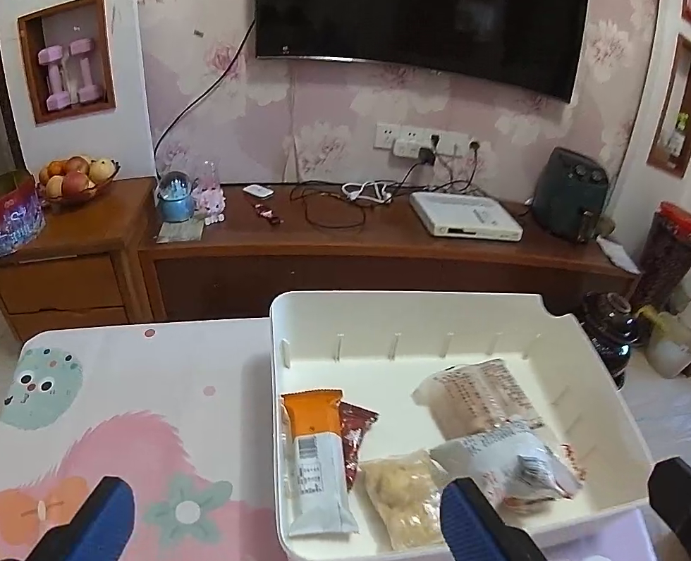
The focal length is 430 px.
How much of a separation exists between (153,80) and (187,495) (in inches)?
51.79

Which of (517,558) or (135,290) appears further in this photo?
(135,290)

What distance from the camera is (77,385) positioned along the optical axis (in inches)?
15.13

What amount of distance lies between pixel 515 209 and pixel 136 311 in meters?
1.383

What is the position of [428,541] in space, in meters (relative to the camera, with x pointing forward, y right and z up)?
(0.279, 0.069, -0.190)

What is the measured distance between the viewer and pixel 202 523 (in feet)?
0.961

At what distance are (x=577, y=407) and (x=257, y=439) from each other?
327mm

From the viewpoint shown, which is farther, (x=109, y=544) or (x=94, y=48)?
(x=94, y=48)

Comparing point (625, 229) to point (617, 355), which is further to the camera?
point (625, 229)

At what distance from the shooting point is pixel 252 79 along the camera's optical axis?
4.171 ft

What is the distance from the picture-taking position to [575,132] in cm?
150.0

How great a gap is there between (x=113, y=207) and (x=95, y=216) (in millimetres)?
60

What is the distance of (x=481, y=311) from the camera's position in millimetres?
443

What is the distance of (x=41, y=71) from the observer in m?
1.019

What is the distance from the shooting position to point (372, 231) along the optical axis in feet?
4.248

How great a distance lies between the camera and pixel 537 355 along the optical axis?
47.2cm

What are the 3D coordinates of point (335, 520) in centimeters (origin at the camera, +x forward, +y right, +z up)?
(29.2, -0.4, -17.9)

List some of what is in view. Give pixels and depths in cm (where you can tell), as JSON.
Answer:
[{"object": "wooden TV cabinet", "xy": [355, 249], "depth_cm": 123.2}, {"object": "clear printed bag", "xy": [487, 393]}, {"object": "orange-and-white bar", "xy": [313, 469], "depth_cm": 31.6}, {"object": "dark red packet", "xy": [358, 438], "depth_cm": 36.1}, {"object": "white crumpled bag", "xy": [511, 459], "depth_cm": 27.9}, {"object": "white tray", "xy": [610, 397], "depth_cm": 34.9}]
